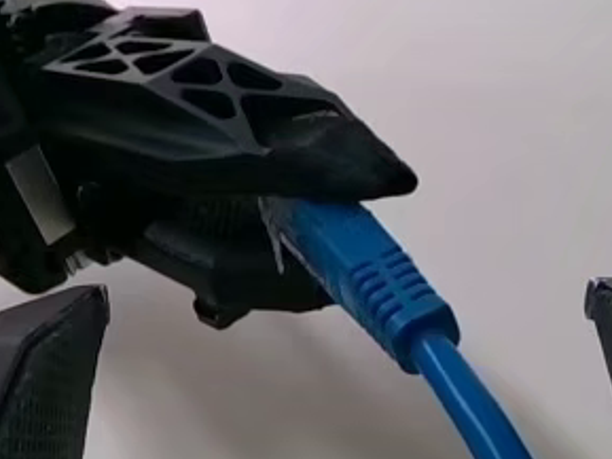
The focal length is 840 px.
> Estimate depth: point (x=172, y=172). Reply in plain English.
The camera is 5.4 inches from point (x=172, y=172).
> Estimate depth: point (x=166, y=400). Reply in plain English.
The camera is 10.4 inches from point (x=166, y=400).
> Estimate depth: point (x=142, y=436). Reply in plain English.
The camera is 10.1 inches from point (x=142, y=436).
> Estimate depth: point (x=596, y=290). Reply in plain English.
The camera is 4.1 inches from point (x=596, y=290).
